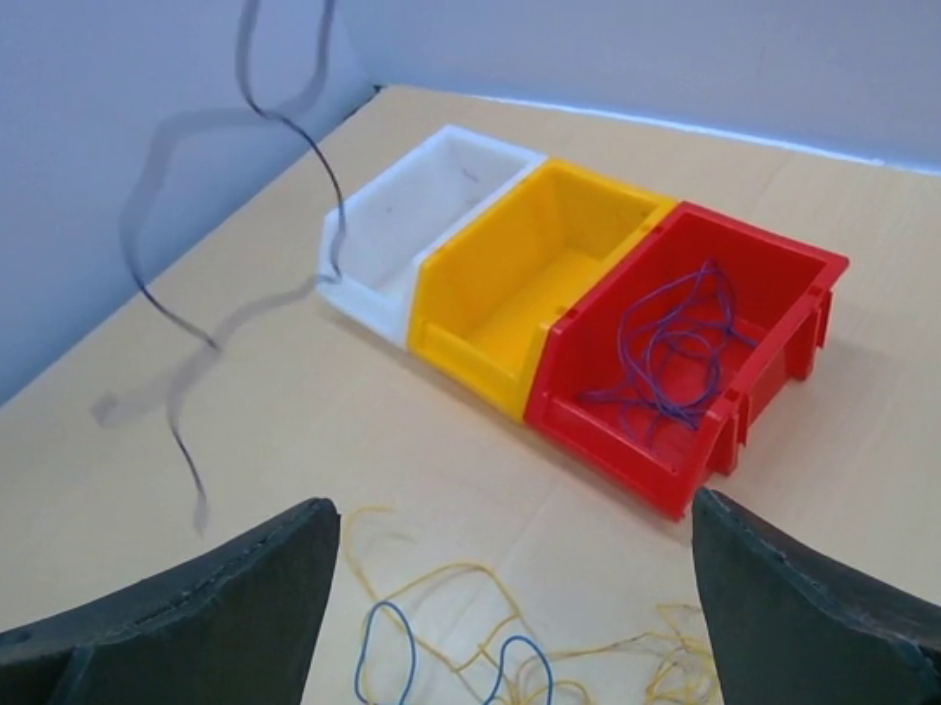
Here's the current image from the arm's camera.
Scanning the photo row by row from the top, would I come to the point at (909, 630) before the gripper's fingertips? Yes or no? no
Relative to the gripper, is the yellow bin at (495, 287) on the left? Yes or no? yes
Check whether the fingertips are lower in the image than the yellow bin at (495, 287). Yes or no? yes
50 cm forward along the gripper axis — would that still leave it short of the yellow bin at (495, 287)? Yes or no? no
